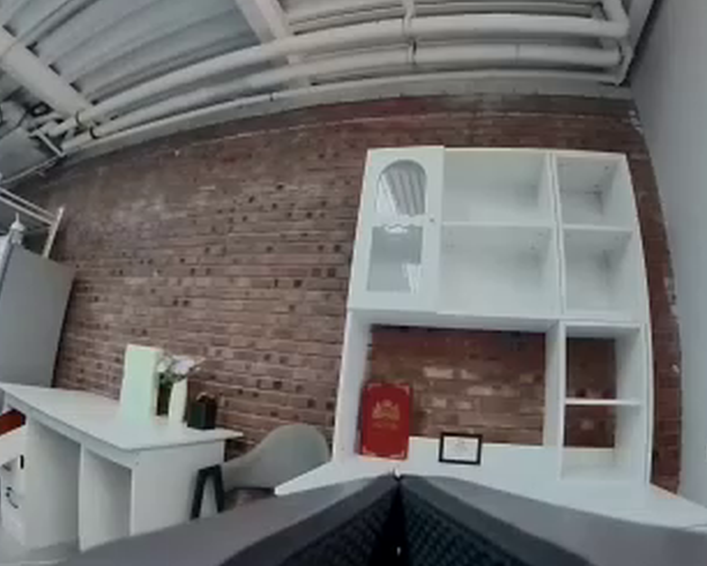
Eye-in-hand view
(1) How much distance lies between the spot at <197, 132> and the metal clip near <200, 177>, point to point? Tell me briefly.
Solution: I don't see any metal clip in this image.
